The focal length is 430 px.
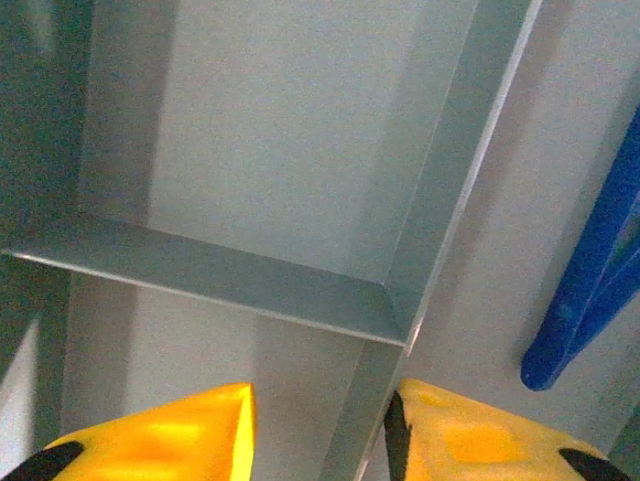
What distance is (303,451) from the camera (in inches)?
4.63

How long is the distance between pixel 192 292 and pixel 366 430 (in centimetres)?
4.9

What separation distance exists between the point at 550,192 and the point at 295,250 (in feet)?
0.189

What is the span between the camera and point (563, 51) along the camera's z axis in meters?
0.085

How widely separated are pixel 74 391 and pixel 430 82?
11.3cm

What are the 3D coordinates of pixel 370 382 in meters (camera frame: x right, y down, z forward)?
(0.011, 0.031, 0.096)

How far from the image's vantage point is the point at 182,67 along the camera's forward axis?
8.5 centimetres

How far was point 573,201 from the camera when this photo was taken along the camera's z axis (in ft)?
0.316

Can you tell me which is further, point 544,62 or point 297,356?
point 297,356

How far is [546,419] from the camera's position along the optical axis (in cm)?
11.6

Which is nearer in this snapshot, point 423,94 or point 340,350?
point 423,94

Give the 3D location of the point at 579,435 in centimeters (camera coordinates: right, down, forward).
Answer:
(7.0, 5.3, 11.7)

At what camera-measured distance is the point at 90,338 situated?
10.4 cm

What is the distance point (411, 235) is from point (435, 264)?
0.047 feet

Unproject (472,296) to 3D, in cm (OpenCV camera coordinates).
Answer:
(3.6, 1.3, 10.4)

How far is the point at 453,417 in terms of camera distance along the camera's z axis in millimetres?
71

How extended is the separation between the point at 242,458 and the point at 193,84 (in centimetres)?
7.5

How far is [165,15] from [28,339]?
0.070m

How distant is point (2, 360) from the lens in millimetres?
79

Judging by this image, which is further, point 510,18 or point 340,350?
point 340,350

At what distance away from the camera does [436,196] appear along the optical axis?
82 mm
